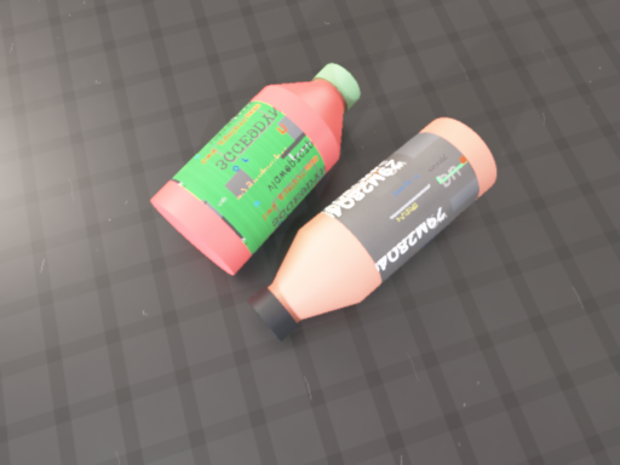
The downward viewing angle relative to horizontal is 71°.
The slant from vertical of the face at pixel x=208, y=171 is 76°.
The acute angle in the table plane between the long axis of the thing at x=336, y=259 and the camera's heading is 49°.
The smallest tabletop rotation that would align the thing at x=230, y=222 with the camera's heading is 40°.
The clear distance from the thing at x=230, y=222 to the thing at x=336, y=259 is 0.012 m.
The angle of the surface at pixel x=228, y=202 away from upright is 67°.
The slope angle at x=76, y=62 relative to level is 0°.
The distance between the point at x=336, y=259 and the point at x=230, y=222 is 0.059 m.
